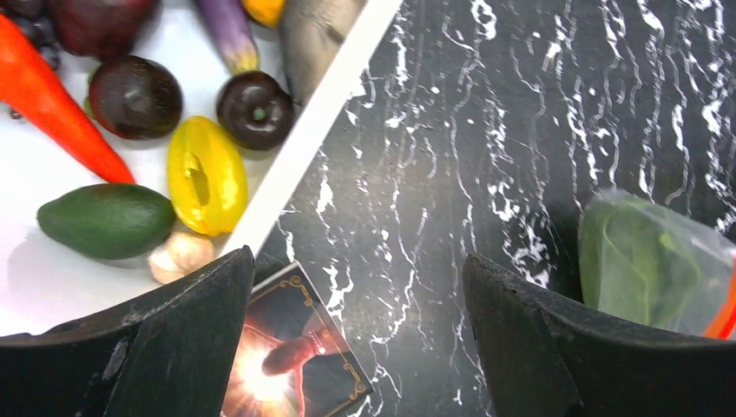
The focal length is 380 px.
quick check: point (194, 69) or point (450, 109) closer to cam?
point (194, 69)

Is it point (569, 148) or point (117, 23) that's closer to the camera?
point (117, 23)

Compute the depth of point (191, 151) in camera coordinates. (in centimetres) Write numbers in words.
twenty-eight centimetres

which one is more distant point (699, 101) or point (230, 204)
point (699, 101)

